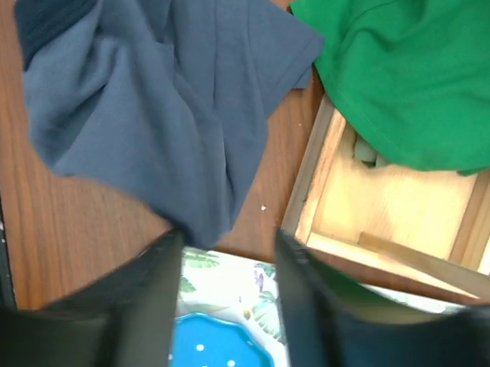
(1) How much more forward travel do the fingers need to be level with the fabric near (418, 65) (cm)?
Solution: 23.5 centimetres
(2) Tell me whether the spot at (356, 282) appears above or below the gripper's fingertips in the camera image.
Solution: Below
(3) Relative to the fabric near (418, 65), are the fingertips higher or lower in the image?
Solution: Lower
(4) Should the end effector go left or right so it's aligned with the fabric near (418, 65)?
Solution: Right
